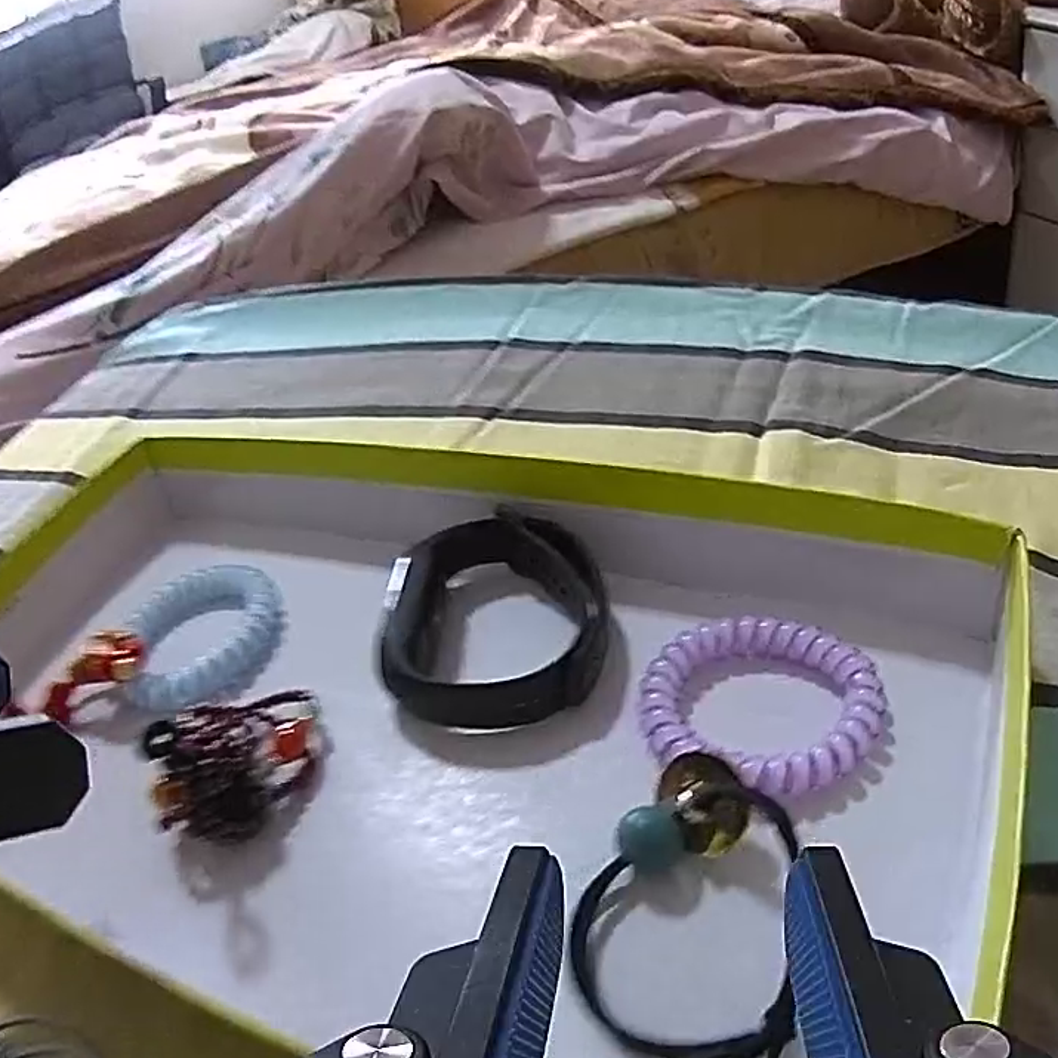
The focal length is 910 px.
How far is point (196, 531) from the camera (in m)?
0.275
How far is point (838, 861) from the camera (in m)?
0.113
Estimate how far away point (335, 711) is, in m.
0.213
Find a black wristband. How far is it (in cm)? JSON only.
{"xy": [545, 554], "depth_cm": 22.8}
